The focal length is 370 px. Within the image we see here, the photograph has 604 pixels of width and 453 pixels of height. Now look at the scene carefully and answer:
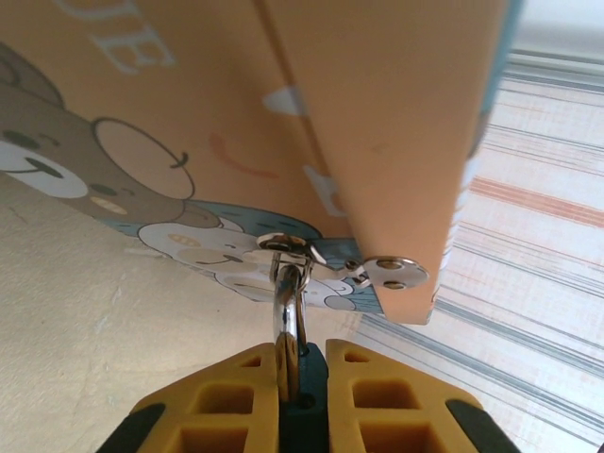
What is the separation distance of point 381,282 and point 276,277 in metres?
0.02

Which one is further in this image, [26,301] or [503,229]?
[503,229]

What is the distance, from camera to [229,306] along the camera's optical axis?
0.738 feet

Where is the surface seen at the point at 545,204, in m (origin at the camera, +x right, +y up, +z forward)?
(0.425, 0.034, 0.624)

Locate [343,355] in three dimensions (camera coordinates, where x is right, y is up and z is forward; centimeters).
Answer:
(1.0, -2.9, 8.2)

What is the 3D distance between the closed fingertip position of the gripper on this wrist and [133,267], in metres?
0.09

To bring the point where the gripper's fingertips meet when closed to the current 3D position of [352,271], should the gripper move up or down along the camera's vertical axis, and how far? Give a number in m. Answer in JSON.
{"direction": "up", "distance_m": 0.023}

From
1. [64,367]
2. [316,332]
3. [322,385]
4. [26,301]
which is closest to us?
[322,385]

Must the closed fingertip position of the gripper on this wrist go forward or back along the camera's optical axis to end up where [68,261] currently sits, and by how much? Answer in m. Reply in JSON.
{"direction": "forward", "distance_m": 0.027}

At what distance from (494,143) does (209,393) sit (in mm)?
734

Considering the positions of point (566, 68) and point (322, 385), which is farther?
point (566, 68)

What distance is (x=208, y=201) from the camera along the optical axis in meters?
0.07

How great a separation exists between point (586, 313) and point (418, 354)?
26.7 centimetres

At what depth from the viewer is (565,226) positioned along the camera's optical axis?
60.7 centimetres

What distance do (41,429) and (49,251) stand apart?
72 mm

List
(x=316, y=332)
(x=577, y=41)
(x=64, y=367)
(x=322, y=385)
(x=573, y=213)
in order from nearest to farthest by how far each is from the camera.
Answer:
(x=322, y=385), (x=64, y=367), (x=316, y=332), (x=573, y=213), (x=577, y=41)

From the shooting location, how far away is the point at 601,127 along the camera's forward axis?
619mm

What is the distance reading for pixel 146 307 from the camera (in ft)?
0.53

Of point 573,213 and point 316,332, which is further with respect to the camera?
point 573,213

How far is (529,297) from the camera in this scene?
60.2 centimetres

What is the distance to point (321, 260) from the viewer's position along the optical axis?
0.09 m

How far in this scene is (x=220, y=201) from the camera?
66 mm

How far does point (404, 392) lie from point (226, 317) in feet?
0.56

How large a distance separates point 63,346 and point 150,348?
0.05m

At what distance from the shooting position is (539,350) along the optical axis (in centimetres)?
58.3

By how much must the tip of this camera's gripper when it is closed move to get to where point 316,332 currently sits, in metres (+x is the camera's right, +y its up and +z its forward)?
(0.020, -0.086, 0.314)

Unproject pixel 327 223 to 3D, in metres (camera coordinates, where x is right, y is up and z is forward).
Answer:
(0.005, 0.000, 0.066)
